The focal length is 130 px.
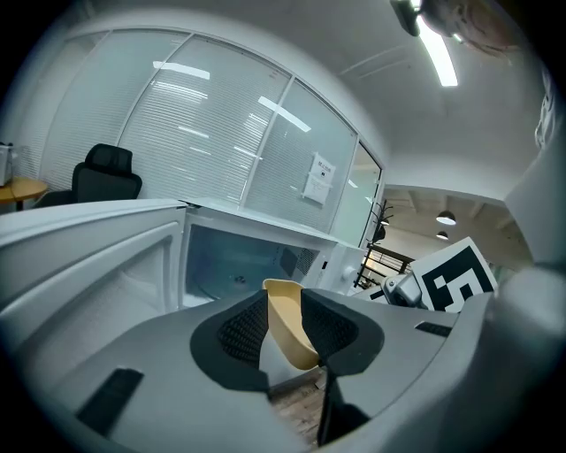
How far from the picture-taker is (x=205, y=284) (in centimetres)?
29.8

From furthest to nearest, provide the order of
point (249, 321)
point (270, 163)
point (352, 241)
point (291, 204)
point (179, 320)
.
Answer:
1. point (352, 241)
2. point (291, 204)
3. point (270, 163)
4. point (249, 321)
5. point (179, 320)

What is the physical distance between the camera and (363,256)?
331 mm

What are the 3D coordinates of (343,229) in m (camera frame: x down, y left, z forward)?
(0.057, -0.830, 1.738)

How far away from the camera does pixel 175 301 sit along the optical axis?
0.18 metres

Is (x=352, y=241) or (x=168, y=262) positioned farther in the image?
(x=352, y=241)

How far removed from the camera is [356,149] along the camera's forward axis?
145.6 centimetres

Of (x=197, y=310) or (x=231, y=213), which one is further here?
(x=231, y=213)

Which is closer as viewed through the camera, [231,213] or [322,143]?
[231,213]

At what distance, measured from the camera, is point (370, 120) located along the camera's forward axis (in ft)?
4.88

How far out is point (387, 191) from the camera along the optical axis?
2155mm

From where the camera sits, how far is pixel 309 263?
334mm

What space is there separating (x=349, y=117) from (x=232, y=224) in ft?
6.48

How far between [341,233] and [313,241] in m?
1.62

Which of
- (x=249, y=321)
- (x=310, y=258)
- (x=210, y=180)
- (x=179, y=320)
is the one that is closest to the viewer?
(x=179, y=320)

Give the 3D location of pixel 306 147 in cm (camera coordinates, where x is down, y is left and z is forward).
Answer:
(-74.3, -22.2, 115.3)

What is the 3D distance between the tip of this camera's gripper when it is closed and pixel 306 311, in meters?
0.02

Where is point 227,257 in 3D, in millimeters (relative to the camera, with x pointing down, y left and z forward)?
(117, 198, 453)

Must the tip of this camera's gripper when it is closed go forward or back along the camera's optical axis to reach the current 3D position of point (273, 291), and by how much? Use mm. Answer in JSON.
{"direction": "forward", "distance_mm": 112}

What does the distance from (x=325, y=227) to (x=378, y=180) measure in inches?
57.49

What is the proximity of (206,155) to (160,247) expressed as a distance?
0.93m

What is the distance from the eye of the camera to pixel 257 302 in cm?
9.0

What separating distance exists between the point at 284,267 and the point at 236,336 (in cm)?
38.3

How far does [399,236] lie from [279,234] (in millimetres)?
4577

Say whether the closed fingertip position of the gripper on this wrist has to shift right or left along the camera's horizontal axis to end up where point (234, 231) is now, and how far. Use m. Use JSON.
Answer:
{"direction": "left", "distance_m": 0.091}

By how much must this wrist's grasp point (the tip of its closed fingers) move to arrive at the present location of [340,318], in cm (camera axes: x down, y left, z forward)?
(-0.5, -2.2, -5.1)

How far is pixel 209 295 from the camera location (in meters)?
0.27
